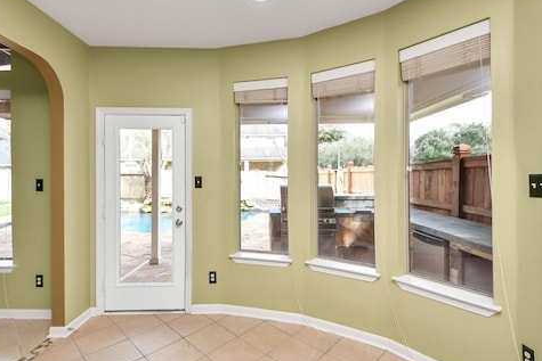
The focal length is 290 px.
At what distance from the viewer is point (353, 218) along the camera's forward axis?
2.56 metres

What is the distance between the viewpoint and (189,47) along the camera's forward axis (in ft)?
9.04

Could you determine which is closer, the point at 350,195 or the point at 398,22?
the point at 398,22

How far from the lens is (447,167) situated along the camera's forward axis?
204cm

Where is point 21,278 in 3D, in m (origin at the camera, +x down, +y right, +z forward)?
(0.93, -2.37, 2.69)

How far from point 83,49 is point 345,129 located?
2.51 metres

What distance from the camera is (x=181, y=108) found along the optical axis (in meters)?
2.78

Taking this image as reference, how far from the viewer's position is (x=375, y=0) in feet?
6.79

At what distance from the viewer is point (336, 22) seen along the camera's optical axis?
2.35 metres

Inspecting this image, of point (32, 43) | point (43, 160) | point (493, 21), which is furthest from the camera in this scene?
point (43, 160)

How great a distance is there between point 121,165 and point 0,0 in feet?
4.72

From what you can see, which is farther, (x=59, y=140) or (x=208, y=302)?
(x=208, y=302)

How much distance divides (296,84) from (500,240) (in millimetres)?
1868

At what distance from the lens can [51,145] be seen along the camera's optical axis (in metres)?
2.38

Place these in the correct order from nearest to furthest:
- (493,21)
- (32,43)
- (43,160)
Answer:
1. (493,21)
2. (32,43)
3. (43,160)

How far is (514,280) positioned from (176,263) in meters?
2.57

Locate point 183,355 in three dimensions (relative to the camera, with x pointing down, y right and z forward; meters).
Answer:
(1.31, -0.66, 2.16)

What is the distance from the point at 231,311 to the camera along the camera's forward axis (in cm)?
283

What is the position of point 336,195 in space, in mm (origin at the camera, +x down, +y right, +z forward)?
(131, 570, 2593)

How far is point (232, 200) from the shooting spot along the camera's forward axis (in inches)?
112

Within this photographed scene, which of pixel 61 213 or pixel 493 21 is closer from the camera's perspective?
pixel 493 21

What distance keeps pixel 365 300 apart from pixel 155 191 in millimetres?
2105

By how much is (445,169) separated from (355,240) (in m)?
0.91
